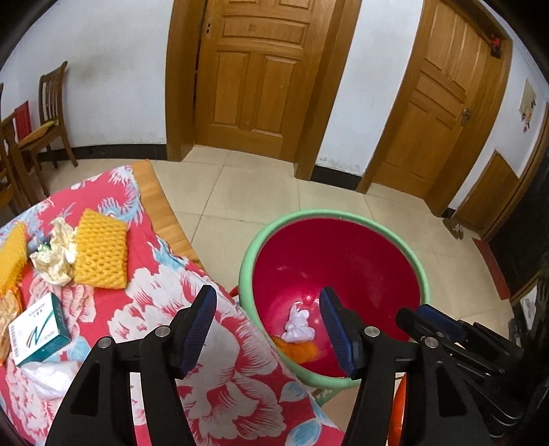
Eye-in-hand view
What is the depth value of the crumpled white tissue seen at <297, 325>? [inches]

16.0 in

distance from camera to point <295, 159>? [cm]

143.1 cm

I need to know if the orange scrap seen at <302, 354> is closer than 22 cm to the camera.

no

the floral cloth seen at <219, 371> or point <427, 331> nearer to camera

point <427, 331>

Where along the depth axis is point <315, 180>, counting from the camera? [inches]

53.8 in

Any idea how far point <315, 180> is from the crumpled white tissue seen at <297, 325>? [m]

1.133 m

